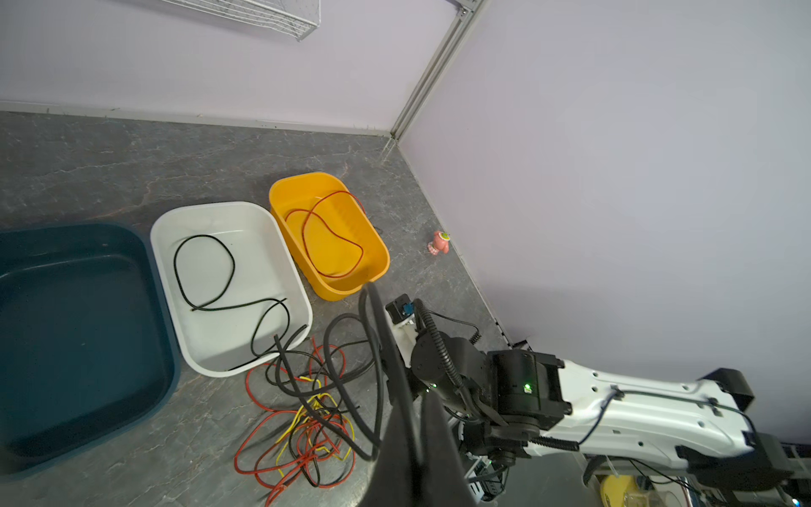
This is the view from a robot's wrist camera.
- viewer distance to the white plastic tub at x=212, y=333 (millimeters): 421
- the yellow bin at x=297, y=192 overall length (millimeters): 247
